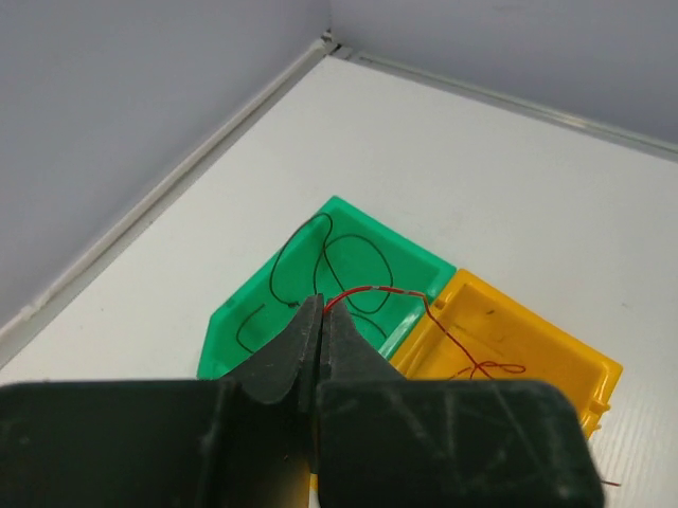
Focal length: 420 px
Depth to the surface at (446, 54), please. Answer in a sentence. From the lens, the surface at (446, 54) is about 564 mm away.
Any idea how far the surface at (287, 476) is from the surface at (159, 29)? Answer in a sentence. The distance separating the surface at (287, 476) and the surface at (159, 29) is roughly 472 mm.
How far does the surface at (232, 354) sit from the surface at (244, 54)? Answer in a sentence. The Euclidean distance from the surface at (244, 54) to the surface at (232, 354) measures 389 mm.
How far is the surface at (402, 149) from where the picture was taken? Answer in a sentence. The camera is separated from the surface at (402, 149) by 481 mm.
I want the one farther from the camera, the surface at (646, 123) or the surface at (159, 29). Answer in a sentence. Of the surface at (646, 123) and the surface at (159, 29), the one farther from the camera is the surface at (646, 123).
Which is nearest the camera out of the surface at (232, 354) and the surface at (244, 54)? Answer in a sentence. Between the surface at (232, 354) and the surface at (244, 54), the one that comes first in depth is the surface at (232, 354).
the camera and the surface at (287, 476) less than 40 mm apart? Nope.
